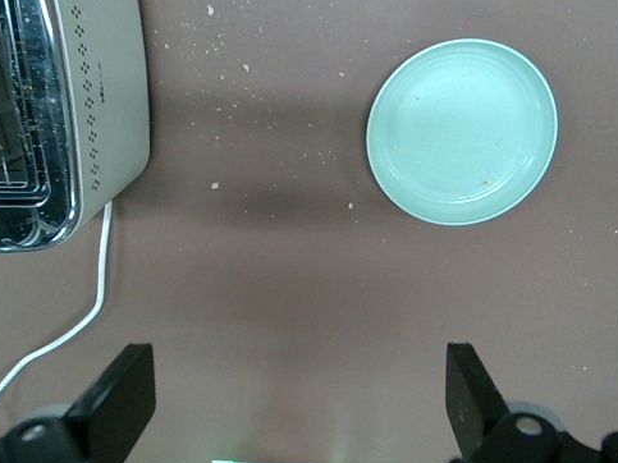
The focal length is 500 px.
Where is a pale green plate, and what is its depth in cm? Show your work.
Pixel: (463, 131)
Edges: (366, 132), (557, 132)
Apparent size = 557 - 366 = 191 px
True size ≈ 20.1 cm
Distance = focal length · true size / apparent size = 500 · 20.1 / 191 = 52.6 cm
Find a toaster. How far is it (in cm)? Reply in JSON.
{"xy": [100, 99], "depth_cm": 39.0}
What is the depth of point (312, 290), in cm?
59.1
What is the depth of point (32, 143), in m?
0.344
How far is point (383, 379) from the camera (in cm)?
63.3
